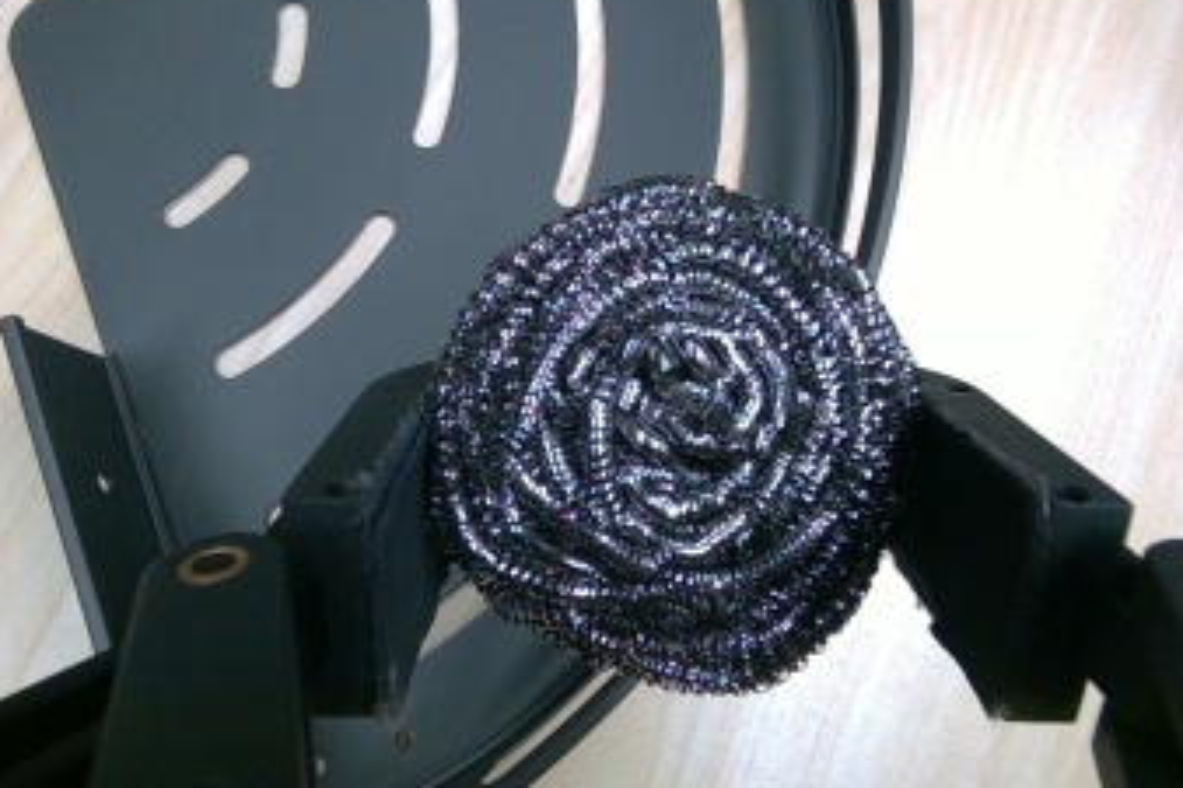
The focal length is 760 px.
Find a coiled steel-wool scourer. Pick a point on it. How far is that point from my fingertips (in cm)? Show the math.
Where the fingertips would meet: at (663, 418), depth ≈ 11.4 cm
Coiled steel-wool scourer: at (673, 394), depth ≈ 8.1 cm
Forward = object depth − fingertip depth = 8.1 − 11.4 = -3.3 cm
Right of the fingertips ≈ -0.2 cm
Down from the fingertips ≈ -0.5 cm
Distance = √(forward² + right² + down²) = √((-3.3)² + (-0.2)² + (-0.5)²) = 3.3 cm
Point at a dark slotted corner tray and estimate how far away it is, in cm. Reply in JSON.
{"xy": [173, 446], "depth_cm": 18.1}
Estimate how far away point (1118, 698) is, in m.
0.067
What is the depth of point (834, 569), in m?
0.082
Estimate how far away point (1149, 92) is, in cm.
22.3
